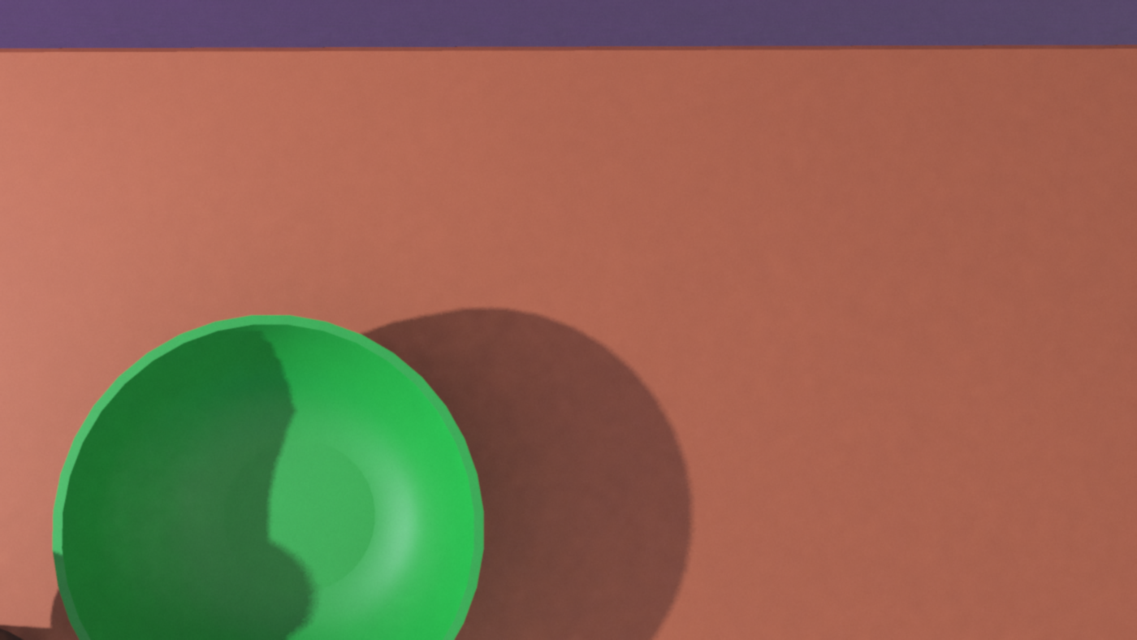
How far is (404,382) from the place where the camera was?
0.414m

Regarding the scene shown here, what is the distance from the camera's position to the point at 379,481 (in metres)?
0.442

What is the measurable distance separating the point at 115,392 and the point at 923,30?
0.784 m

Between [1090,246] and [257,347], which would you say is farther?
[1090,246]

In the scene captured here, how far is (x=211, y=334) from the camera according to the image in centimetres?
40.1

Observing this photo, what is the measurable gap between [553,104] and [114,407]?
179 mm

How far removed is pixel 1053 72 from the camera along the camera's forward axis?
0.454m

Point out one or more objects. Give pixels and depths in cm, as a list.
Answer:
- bowl (268,494): 44.3 cm

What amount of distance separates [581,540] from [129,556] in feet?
0.495

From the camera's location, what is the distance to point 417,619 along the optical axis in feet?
1.388

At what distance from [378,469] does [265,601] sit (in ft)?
0.195

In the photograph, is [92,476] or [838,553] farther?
[838,553]

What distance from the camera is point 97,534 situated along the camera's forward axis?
16.32 inches

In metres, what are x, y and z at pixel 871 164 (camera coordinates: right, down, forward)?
(0.107, -0.055, 0.452)

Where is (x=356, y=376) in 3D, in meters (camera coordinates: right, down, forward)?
(-0.071, 0.019, 0.429)

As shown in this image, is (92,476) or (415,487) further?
(415,487)

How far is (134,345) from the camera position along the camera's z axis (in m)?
0.450

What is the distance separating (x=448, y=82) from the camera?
0.454m
